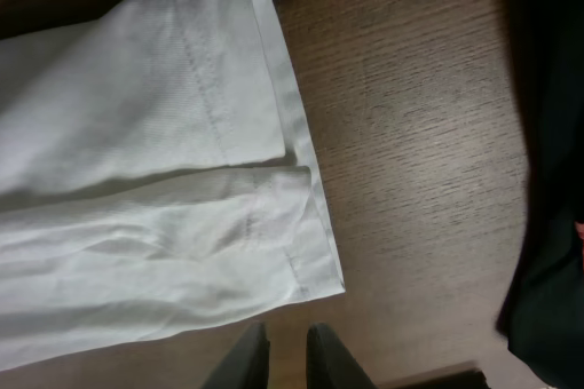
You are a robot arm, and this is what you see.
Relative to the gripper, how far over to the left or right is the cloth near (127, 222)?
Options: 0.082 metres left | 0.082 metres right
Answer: 0.082 metres left
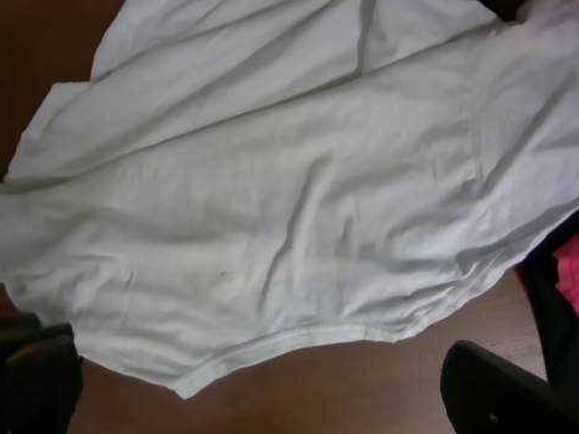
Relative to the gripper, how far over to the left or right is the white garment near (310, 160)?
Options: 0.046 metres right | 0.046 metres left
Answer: 0.046 metres right
